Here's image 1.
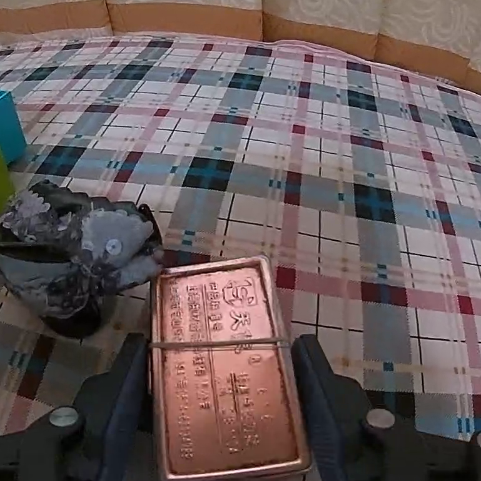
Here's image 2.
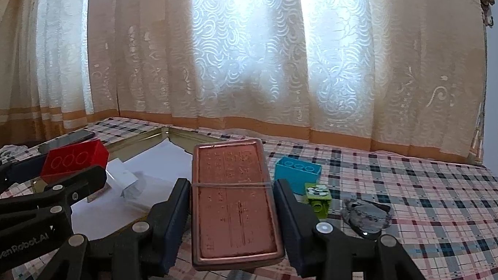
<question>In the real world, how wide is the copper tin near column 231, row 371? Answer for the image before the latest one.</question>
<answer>About 4.1 centimeters.</answer>
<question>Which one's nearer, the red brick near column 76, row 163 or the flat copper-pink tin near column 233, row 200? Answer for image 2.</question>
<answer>The flat copper-pink tin.</answer>
